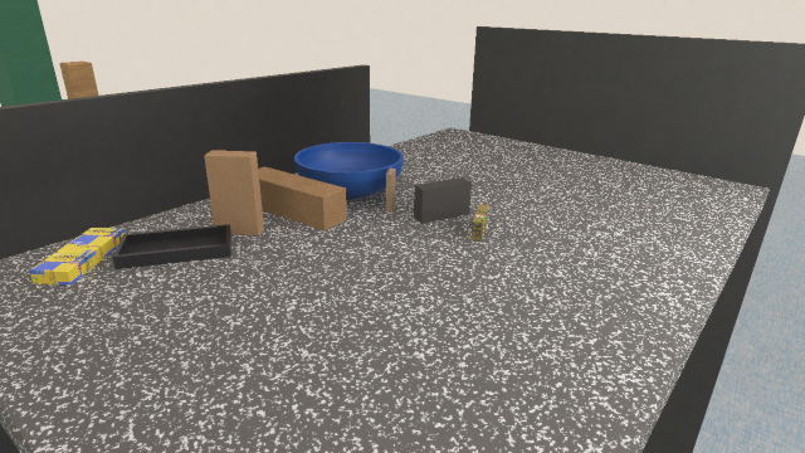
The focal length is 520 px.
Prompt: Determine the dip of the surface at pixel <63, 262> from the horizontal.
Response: 0°

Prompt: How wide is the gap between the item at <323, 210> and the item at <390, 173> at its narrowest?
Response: 0.057 m

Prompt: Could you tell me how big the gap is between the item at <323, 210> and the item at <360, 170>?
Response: 0.009 m

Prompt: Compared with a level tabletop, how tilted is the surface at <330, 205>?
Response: 90°

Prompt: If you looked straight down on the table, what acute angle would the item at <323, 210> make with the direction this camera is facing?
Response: 56°

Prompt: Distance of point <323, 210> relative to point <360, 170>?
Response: 0.192 m

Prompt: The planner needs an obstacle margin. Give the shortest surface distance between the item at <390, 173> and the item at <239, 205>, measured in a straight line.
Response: 0.155 m

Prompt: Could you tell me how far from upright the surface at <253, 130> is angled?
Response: 0°

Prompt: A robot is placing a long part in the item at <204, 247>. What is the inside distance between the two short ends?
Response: 0.103 m

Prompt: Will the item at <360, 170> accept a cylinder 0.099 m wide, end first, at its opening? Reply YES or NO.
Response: YES

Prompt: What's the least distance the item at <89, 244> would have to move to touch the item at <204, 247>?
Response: 0.006 m

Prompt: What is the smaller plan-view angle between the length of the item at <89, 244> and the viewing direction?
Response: 2°

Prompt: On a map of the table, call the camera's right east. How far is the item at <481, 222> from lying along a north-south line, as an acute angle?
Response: 15°

